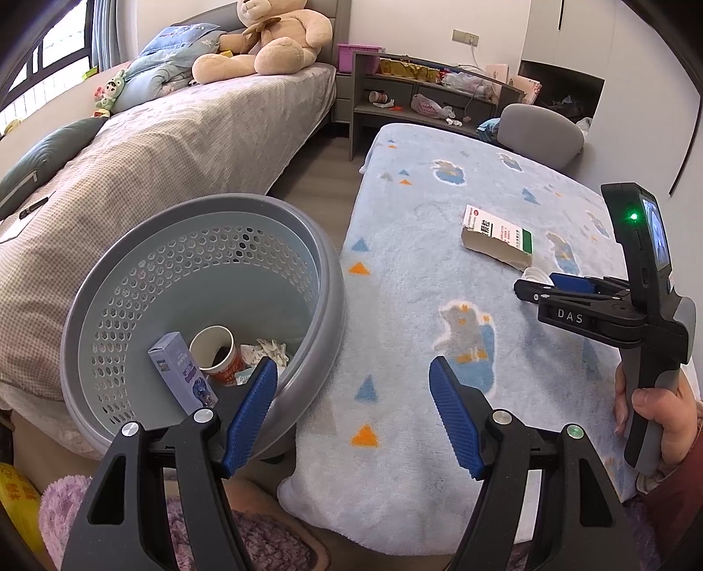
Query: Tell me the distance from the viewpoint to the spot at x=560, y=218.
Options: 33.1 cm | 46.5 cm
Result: 33.1 cm
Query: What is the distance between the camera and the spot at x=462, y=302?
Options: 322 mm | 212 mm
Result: 212 mm
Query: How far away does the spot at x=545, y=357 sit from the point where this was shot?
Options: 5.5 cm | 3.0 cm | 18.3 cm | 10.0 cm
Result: 18.3 cm
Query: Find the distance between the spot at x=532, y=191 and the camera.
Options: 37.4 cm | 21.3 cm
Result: 37.4 cm
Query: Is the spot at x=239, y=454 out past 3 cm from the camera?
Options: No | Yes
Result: Yes
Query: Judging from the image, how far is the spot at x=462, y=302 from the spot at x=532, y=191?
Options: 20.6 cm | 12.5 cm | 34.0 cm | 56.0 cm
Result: 34.0 cm
